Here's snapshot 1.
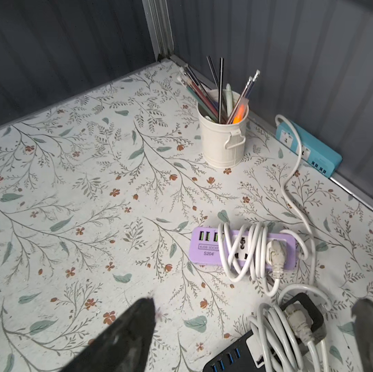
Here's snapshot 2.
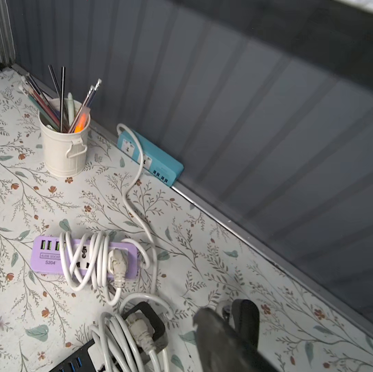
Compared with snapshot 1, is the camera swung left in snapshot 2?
no
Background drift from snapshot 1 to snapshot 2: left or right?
left
